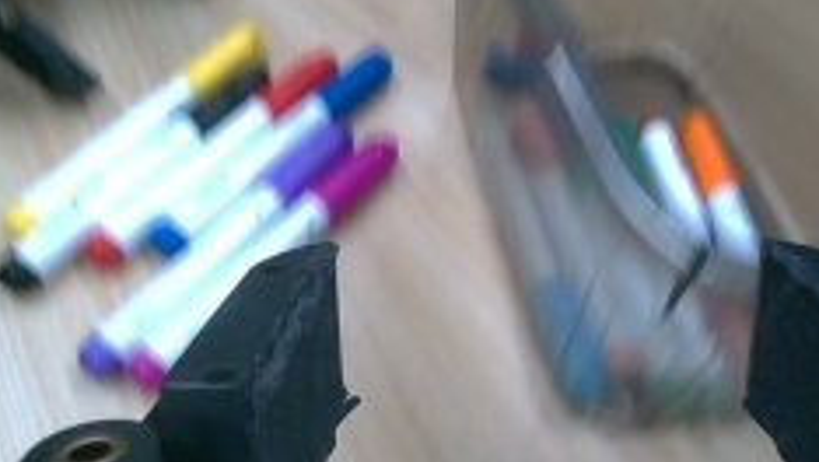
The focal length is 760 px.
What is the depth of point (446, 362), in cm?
27.4
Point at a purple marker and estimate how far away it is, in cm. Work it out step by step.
Location: (327, 145)
Edges: (85, 368), (340, 124)
Size in the image = √((340 − 85)² + (368 − 124)²) = 353 px
Real size ≈ 13.2 cm
Distance = focal length × real size / size in the image = 760 × 13.2 / 353 = 28.4 cm
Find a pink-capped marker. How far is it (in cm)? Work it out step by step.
Location: (341, 190)
Edges: (133, 376), (392, 140)
Size in the image = √((392 − 133)² + (376 − 140)²) = 350 px
Real size ≈ 13.1 cm
Distance = focal length × real size / size in the image = 760 × 13.1 / 350 = 28.4 cm
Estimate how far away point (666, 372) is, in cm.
23.1
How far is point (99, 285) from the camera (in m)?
0.273
